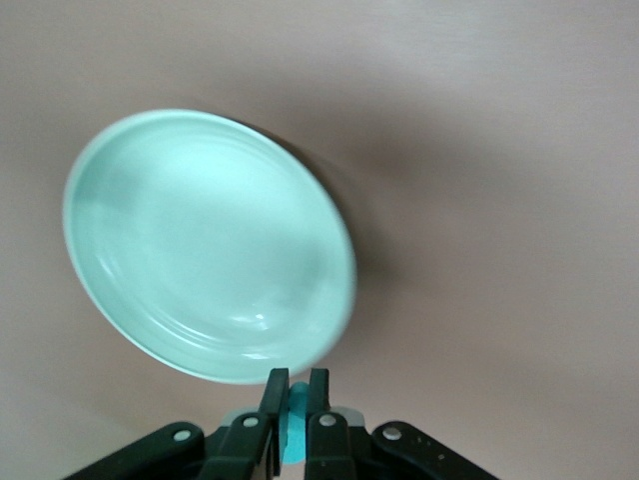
Tell me the distance from the viewpoint to the teal letter seen at (296, 413).
[1] 8.2 cm [2] 2.5 cm [3] 14.9 cm [4] 4.5 cm
3
depth check: the spot at pixel (106, 66) vs the spot at pixel (473, 55), which is farther
[1] the spot at pixel (106, 66) [2] the spot at pixel (473, 55)
1
how far between the teal letter seen at (296, 413) and the spot at pixel (272, 30)
[1] 34.7 cm [2] 62.0 cm [3] 111.0 cm [4] 19.4 cm
4
